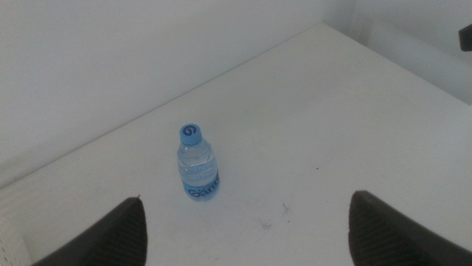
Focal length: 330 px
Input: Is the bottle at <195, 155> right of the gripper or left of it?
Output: Left
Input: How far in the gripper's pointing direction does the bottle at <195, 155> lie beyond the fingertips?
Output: About 36.6 centimetres
